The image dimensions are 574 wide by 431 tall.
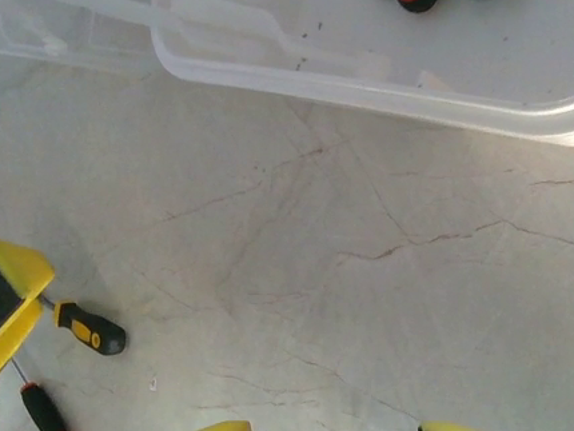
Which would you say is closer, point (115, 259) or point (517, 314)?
point (517, 314)

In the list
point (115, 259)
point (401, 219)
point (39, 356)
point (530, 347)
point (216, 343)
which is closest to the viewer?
point (530, 347)

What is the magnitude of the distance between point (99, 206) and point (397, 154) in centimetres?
19.4

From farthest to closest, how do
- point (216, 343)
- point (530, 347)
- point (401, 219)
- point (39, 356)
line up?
point (39, 356), point (216, 343), point (401, 219), point (530, 347)

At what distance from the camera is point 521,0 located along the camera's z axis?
0.577 ft

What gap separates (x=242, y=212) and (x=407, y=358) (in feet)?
0.339

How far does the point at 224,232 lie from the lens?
0.257 m

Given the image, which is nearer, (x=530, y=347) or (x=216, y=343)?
(x=530, y=347)

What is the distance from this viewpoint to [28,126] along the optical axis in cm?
37.3

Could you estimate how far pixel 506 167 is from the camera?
7.00 inches

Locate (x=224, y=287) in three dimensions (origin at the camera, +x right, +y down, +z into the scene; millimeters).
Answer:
(-30, 35, 256)

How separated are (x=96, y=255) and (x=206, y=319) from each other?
0.319 feet

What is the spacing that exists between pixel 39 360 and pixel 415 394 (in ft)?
0.887

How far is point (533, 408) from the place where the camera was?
16.8 centimetres

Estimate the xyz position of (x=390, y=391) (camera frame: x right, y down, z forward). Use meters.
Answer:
(0.041, 0.069, 0.200)

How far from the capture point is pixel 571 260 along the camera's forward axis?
6.42 inches

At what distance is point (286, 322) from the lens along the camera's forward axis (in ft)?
0.763

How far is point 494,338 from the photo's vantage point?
177mm

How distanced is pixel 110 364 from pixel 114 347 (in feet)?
0.083

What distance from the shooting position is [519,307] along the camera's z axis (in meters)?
0.172

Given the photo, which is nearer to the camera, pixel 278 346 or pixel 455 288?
pixel 455 288

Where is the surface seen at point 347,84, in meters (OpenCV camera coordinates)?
(0.016, -0.033, 0.135)

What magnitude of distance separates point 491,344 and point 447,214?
0.049m
